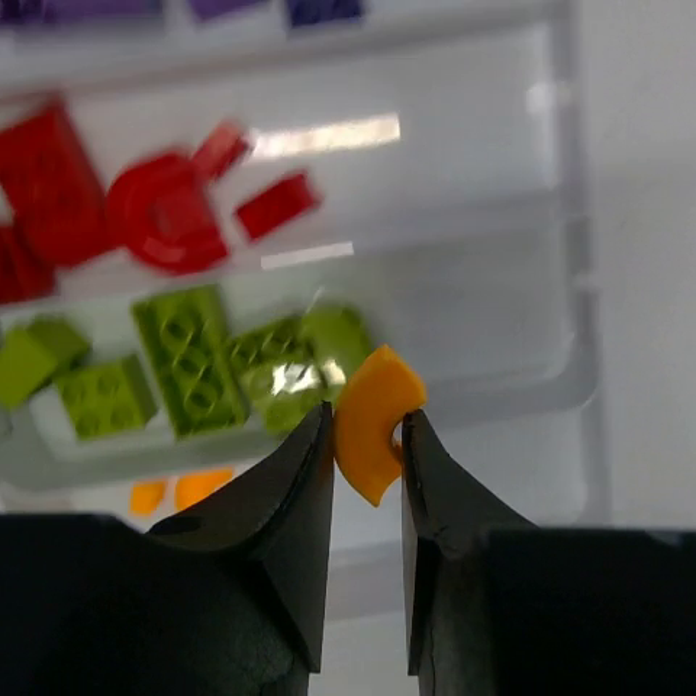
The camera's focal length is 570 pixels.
Sweeping a sheet leftward across the whole view, which ends up covered first: the orange legos at (145, 498) or the small orange curved lego at (374, 421)?
the small orange curved lego
Seen from behind a backlit sign showing this photo, does the orange legos at (145, 498) appear to the right or left of the small orange curved lego at (374, 421)?
right
If the lime green legos at (192, 370) were slid straight up to the top edge of the photo, would it still be in the right half?
no
